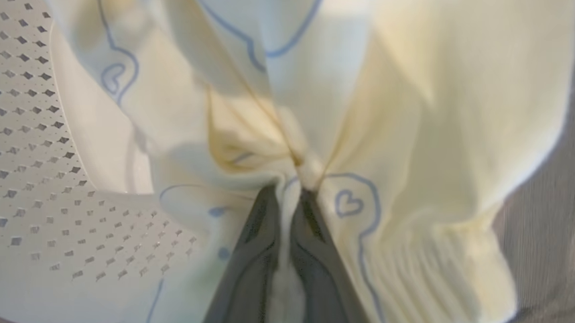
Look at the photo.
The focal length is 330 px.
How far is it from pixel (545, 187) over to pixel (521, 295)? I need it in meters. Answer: 0.135 meters
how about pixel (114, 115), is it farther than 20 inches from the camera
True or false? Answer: false
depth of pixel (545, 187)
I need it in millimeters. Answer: 358 millimeters
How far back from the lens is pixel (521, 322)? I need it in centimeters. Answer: 39.3 centimeters
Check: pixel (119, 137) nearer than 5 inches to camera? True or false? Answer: false
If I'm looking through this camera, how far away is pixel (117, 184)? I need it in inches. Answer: 10.4 inches
